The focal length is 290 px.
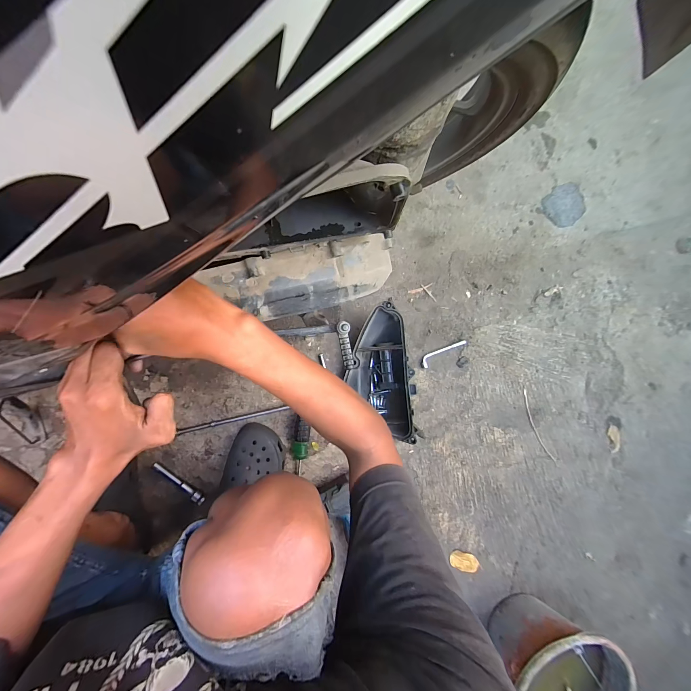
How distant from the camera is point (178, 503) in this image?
2.058 ft

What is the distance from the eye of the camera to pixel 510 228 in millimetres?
747

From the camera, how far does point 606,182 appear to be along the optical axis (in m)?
0.801

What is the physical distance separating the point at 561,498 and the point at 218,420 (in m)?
0.856

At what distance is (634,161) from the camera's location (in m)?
0.811

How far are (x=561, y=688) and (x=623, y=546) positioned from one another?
374mm

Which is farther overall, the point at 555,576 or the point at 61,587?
the point at 555,576

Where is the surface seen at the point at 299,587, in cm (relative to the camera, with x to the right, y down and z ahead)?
(-3.4, 17.8, 21.6)

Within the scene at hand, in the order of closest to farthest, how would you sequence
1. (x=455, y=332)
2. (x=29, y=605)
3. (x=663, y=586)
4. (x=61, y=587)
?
(x=29, y=605) → (x=61, y=587) → (x=455, y=332) → (x=663, y=586)

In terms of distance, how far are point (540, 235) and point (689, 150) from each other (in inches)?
23.08

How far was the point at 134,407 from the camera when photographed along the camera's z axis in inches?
10.39

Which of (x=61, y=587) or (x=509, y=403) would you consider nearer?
(x=61, y=587)

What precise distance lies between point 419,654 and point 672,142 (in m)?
1.357

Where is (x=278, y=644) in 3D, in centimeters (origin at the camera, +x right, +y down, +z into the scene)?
(-4.8, 21.4, 20.9)

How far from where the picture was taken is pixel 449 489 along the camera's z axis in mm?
698

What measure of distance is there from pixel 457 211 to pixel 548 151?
305 millimetres

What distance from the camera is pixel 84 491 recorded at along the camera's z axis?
0.857 ft

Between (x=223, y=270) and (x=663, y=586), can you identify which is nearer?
(x=223, y=270)

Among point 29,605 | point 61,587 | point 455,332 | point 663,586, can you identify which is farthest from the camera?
point 663,586

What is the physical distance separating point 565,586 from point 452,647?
0.807m

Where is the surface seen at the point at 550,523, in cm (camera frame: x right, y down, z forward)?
(51.6, 44.7, 73.7)

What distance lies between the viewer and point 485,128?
43.3 centimetres

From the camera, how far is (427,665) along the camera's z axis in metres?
0.209
